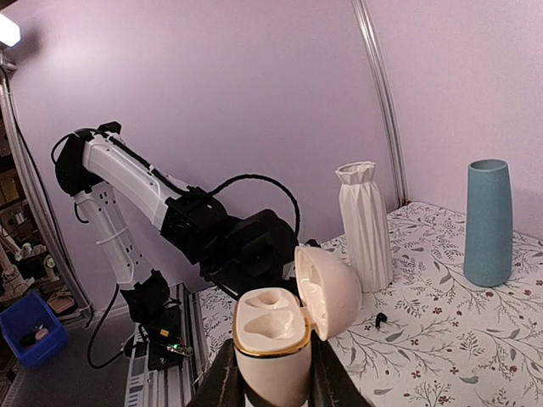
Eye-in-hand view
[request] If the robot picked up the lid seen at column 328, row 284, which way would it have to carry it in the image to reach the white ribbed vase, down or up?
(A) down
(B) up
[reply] B
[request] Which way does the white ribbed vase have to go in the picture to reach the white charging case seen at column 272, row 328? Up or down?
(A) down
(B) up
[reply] A
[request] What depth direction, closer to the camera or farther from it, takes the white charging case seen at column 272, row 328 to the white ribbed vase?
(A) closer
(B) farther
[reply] B
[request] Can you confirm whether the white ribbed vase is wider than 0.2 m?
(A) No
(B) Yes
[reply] A
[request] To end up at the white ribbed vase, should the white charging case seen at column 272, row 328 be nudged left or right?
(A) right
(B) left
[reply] A
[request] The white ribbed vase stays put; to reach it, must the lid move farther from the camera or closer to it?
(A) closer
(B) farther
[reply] B
